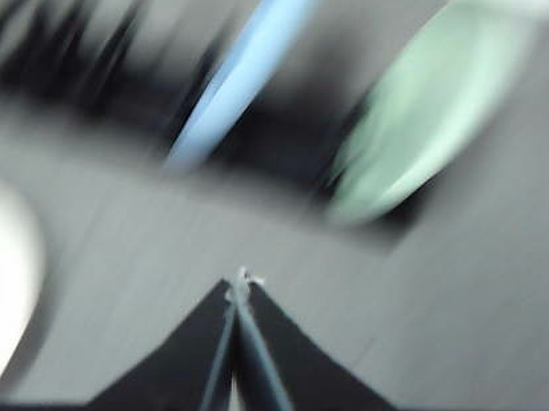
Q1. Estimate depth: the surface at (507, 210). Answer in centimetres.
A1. As far as I can tell, the surface at (507, 210) is 56.3 cm from the camera.

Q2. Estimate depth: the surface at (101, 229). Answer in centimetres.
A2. As far as I can tell, the surface at (101, 229) is 49.1 cm from the camera.

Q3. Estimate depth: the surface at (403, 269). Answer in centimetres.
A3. As far as I can tell, the surface at (403, 269) is 51.1 cm from the camera.

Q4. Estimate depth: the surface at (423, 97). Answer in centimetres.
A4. As far as I can tell, the surface at (423, 97) is 51.2 cm from the camera.

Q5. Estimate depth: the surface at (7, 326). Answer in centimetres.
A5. As far as I can tell, the surface at (7, 326) is 43.2 cm from the camera.

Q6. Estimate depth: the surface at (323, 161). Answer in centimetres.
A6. As far as I can tell, the surface at (323, 161) is 55.4 cm from the camera.

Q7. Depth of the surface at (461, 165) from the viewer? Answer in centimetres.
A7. The distance from the camera to the surface at (461, 165) is 59.0 cm.

